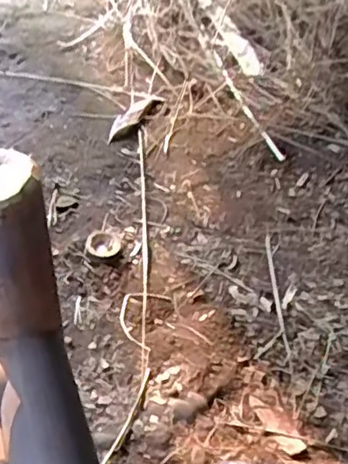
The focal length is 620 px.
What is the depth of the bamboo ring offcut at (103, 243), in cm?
111.2
